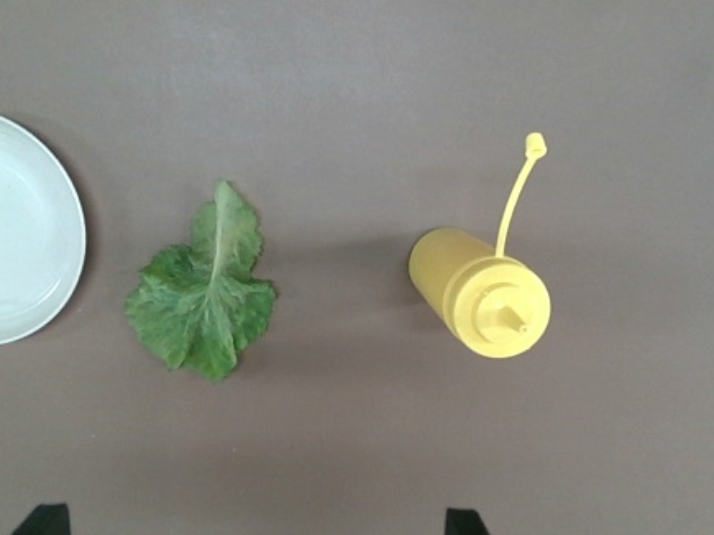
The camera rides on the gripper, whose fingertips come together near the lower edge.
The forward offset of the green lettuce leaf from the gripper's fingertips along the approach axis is 0.390 metres.
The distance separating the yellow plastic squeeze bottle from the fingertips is 0.261 metres.
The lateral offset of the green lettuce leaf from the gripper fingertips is 0.079 metres left.
